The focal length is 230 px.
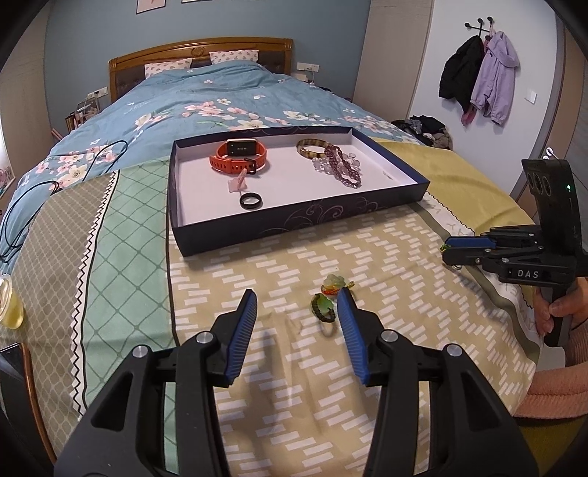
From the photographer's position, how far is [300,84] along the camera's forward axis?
4.423ft

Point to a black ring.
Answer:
[251, 201]

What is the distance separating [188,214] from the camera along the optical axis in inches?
7.88

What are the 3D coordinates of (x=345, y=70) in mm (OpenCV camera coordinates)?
(558, -1904, 2048)

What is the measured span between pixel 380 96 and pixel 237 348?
255.1 cm

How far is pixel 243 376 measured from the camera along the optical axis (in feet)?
0.36

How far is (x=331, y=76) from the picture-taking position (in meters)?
2.07

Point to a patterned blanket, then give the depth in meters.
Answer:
(294, 367), 0.120 meters

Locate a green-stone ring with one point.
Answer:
(323, 310)

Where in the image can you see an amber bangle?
[312, 149]

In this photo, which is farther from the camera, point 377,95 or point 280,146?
point 377,95

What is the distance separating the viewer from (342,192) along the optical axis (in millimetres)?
256

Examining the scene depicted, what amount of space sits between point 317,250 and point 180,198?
15.1cm

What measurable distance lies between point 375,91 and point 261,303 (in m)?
2.57

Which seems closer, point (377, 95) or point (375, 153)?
point (375, 153)

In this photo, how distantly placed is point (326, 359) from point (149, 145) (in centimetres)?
54.2

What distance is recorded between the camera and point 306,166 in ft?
0.95

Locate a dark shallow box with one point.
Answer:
[294, 220]

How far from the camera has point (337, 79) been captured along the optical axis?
2.12 metres

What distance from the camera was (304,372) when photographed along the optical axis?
0.12 m

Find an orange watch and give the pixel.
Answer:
[239, 156]

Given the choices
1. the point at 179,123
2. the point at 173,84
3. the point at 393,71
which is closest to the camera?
the point at 179,123

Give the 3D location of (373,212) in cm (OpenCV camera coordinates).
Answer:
(8.5, -2.6, 23.9)
